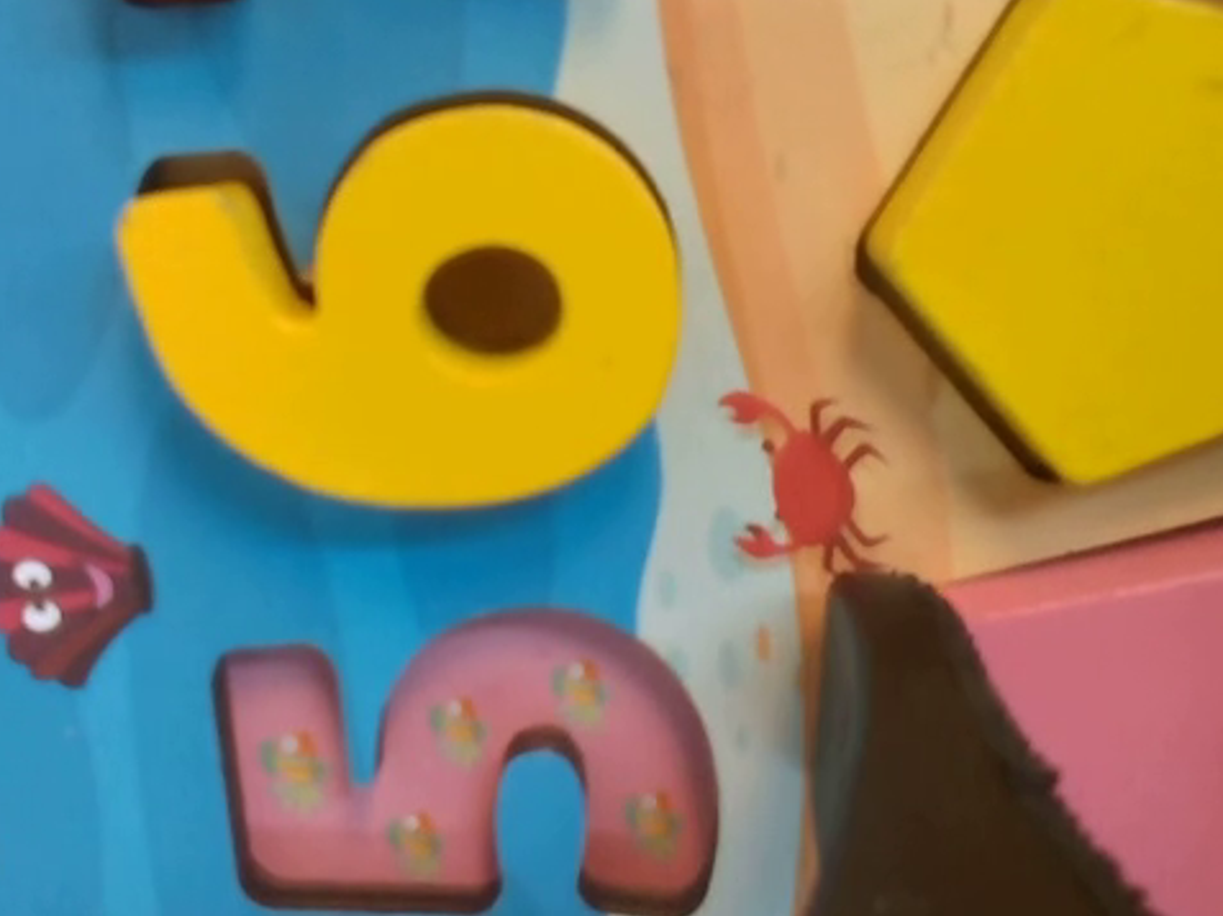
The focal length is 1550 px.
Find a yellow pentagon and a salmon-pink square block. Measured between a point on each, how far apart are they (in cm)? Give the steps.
Yellow pentagon: pixel (1124, 234), depth: about 10.9 cm
Salmon-pink square block: pixel (1193, 670), depth: about 11.5 cm
Offset across the image: about 3.2 cm
Depth offset = 11.5 - 10.9 = 0.6 cm
Distance = sqrt(offset across the image^2 + depth offset^2) = sqrt(3.2^2 + 0.6^2) = 3.3 cm
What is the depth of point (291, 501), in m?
0.119
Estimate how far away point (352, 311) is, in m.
0.109
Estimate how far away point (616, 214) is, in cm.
10.9
